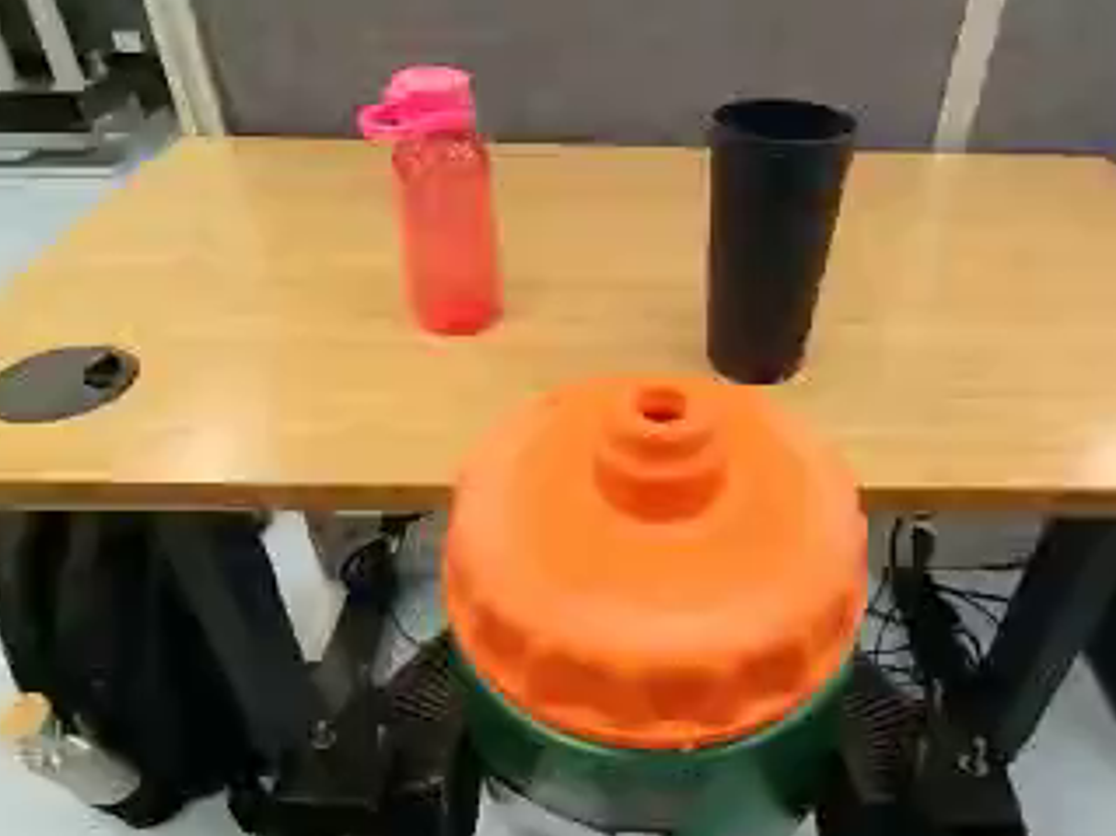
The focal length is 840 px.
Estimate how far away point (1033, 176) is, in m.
0.92
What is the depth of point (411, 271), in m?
0.59
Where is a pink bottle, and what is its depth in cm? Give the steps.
Location: (442, 162)
Edges: (406, 72), (473, 329)
Apparent size = sqrt((473 - 406)**2 + (329 - 72)**2) = 266 px
Actual size ~ 17.2 cm
Distance from the camera = focal length * actual size / apparent size = 840 * 17.2 / 266 = 54.3 cm
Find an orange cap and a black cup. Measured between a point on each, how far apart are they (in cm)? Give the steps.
Orange cap: at (659, 540), depth ~ 12.0 cm
Black cup: at (774, 152), depth ~ 47.4 cm
Offset in the image plane ~ 21.8 cm
Depth offset = 47.4 - 12.0 = 35.4 cm
Distance = sqrt(offset in the image plane**2 + depth offset**2) = sqrt(21.8**2 + 35.4**2) = 41.6 cm
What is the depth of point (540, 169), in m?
0.89
